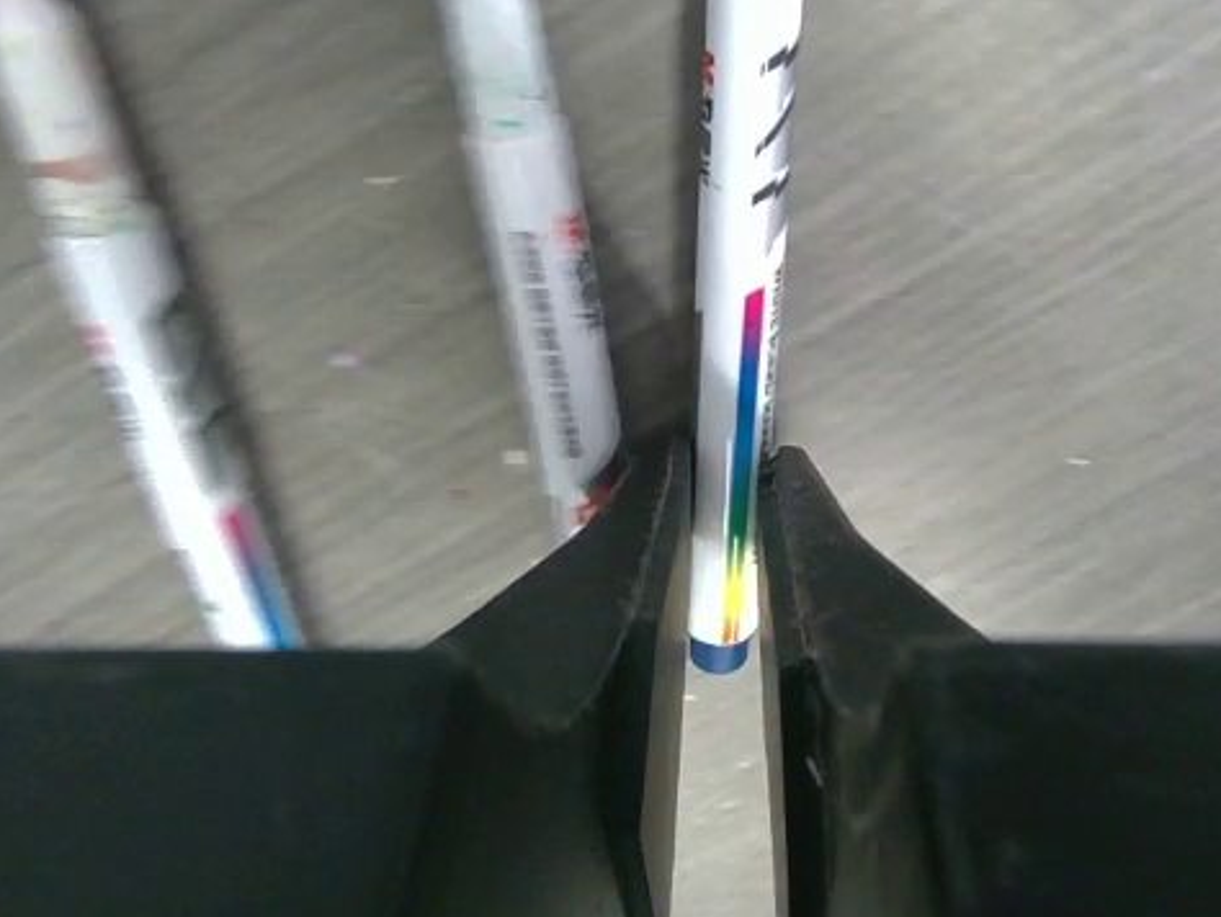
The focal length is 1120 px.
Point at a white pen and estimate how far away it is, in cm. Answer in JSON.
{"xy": [106, 240], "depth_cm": 11.4}
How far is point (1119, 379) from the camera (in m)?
0.159
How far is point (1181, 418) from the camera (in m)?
0.165
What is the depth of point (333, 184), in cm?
12.5
